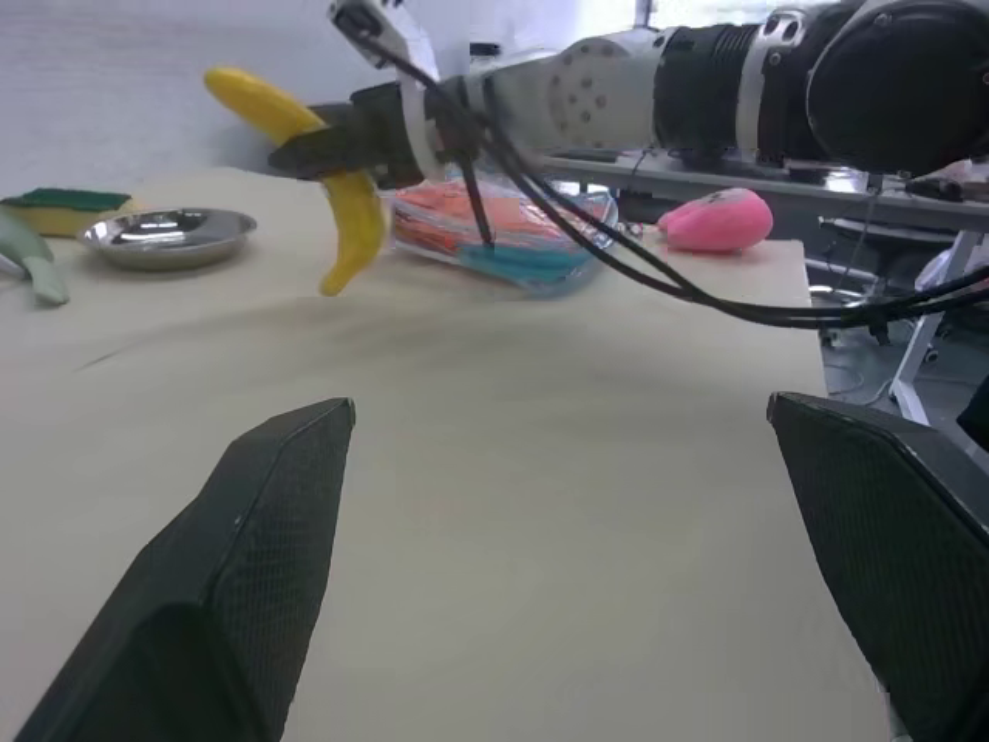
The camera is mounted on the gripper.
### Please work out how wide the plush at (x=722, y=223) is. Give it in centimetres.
5.5 centimetres

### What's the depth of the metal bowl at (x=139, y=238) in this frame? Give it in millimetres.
524 millimetres

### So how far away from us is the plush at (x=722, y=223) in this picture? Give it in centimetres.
56.0 centimetres

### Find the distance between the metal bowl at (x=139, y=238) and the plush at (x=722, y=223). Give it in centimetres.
51.9 centimetres

